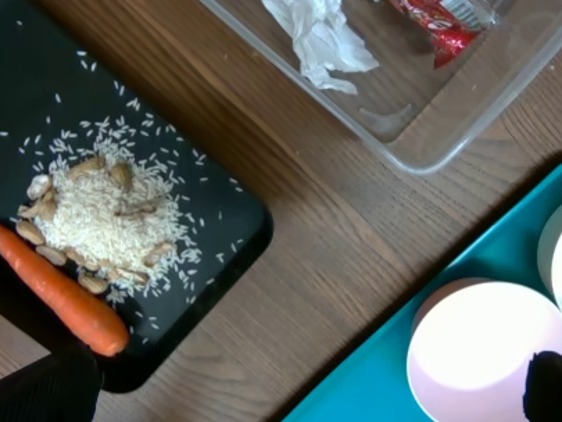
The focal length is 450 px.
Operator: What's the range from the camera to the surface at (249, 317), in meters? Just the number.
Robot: 0.364
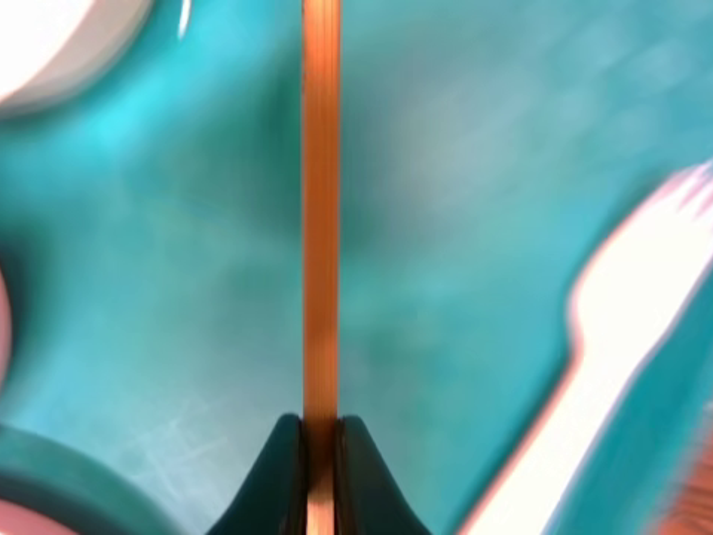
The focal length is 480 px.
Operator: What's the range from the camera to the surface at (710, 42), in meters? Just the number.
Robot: 0.134
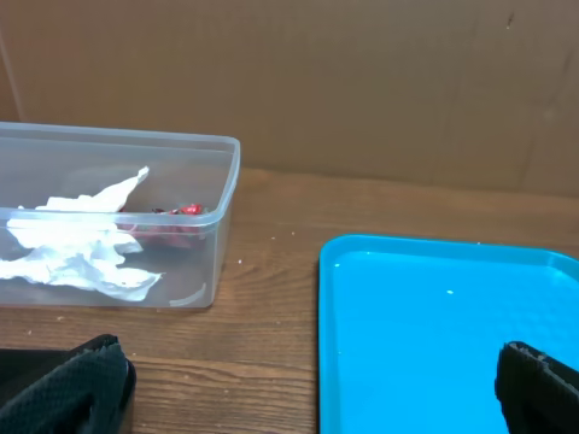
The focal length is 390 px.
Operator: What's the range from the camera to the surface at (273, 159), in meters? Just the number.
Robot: 0.601
